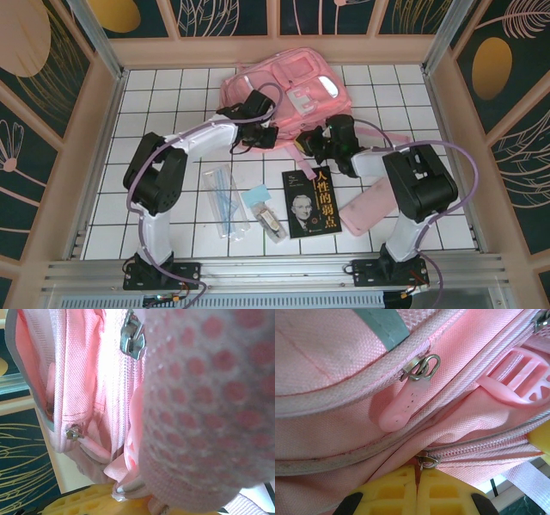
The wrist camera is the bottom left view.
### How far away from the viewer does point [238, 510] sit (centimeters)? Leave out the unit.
13.4

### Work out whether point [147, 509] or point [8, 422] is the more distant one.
point [8, 422]

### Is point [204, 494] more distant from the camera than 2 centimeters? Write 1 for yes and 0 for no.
1

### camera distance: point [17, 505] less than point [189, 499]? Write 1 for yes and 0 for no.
0

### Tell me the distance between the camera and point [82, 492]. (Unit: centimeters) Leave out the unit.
17.2

